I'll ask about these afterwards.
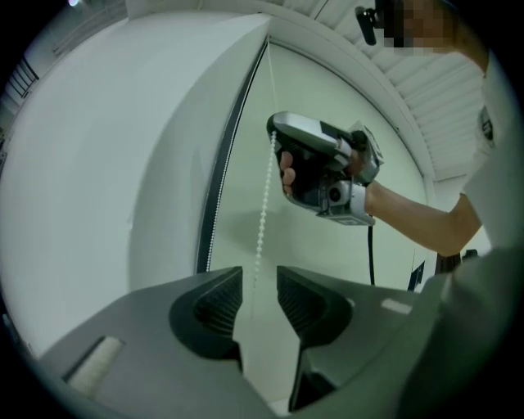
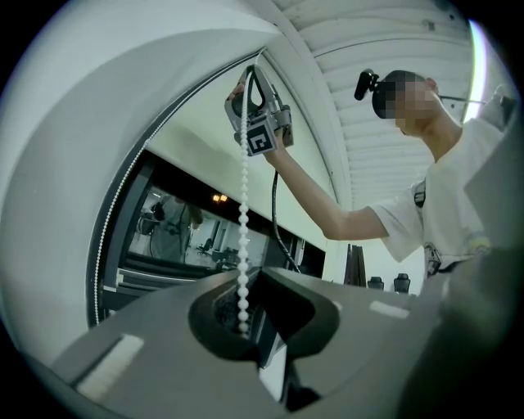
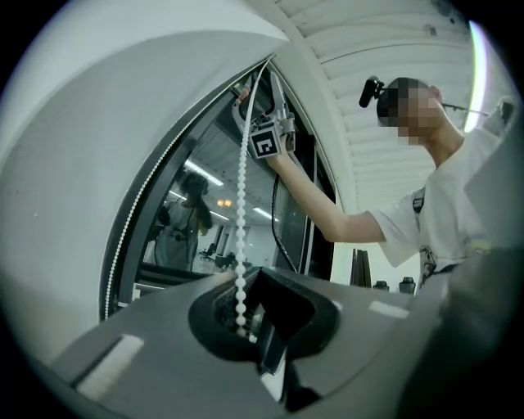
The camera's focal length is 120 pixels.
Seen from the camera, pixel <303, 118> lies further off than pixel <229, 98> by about 21.9 inches.
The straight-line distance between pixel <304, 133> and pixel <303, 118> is 6.0 inches.
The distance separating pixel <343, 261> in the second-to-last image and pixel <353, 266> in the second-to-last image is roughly 9.5 inches.
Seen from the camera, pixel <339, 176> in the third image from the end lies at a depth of 6.2 inches.
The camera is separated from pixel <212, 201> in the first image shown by 10.5 inches.
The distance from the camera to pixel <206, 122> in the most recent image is 10.6 inches.
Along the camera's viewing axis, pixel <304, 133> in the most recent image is 40.2 inches out.
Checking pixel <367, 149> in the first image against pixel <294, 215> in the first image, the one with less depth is pixel <367, 149> in the first image.
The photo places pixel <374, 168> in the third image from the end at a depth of 4.6 inches.
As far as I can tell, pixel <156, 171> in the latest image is 7.4 inches from the camera.
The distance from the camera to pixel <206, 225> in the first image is 10.1 inches.
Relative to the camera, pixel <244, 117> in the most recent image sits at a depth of 8.1 inches.
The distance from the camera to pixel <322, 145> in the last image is 43.3 inches.
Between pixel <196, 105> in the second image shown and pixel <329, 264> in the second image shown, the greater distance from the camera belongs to pixel <329, 264> in the second image shown.
